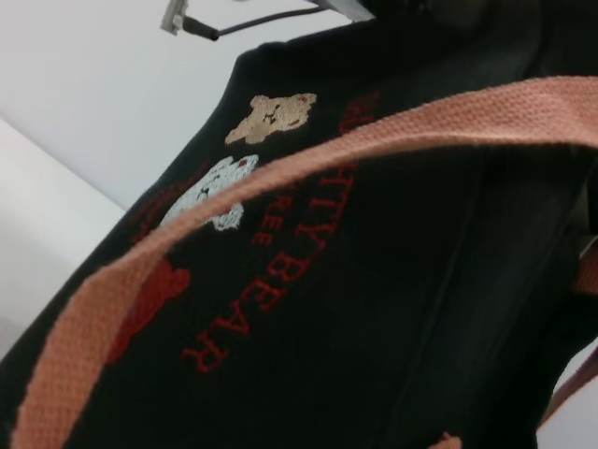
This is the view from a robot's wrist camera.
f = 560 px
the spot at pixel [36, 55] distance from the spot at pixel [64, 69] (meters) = 0.04
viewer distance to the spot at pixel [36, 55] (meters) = 0.72
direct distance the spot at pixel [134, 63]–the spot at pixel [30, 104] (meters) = 0.15
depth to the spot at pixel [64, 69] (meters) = 0.75
